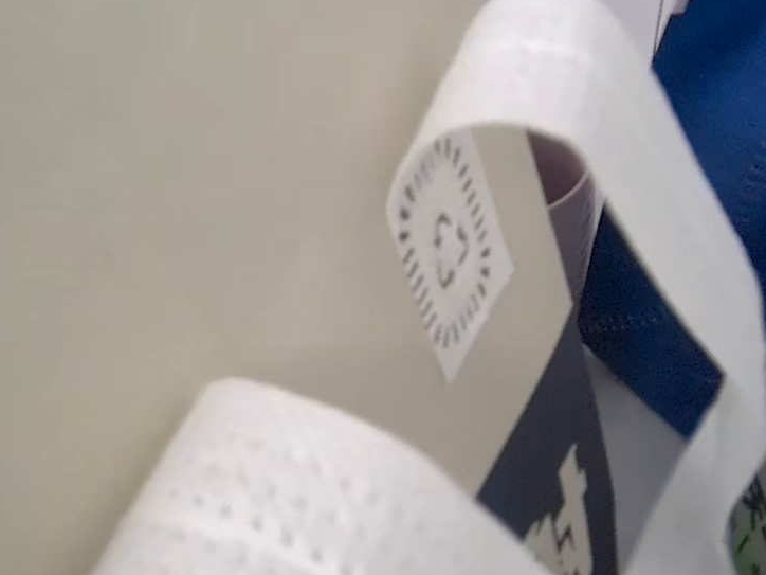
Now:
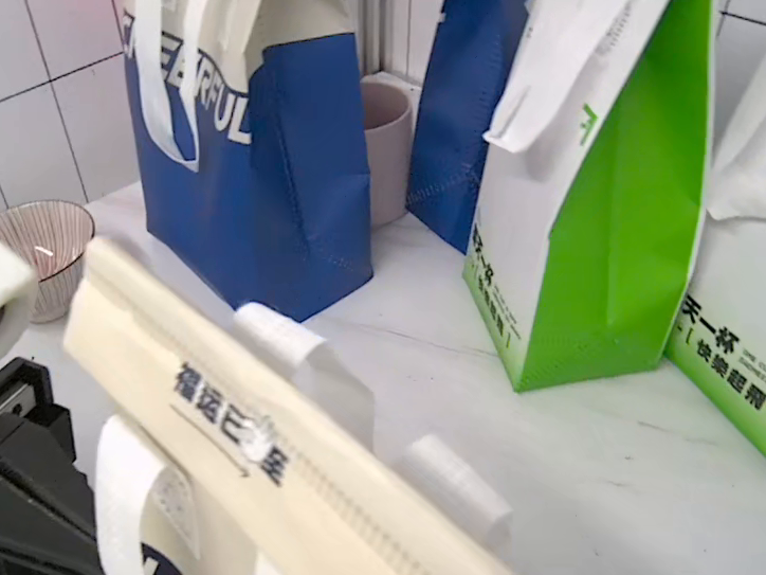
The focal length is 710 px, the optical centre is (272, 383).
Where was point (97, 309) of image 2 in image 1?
moved
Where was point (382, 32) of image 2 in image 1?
hidden
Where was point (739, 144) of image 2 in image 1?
out of view
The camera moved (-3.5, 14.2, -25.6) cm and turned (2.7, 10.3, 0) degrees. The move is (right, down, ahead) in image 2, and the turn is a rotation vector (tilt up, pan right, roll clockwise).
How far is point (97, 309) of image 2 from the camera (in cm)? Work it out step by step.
In image 1: it moved, so can't triangulate
Estimated depth ≈ 16.7 cm
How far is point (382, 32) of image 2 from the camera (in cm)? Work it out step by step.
In image 1: hidden, so can't triangulate
Estimated depth ≈ 86.0 cm
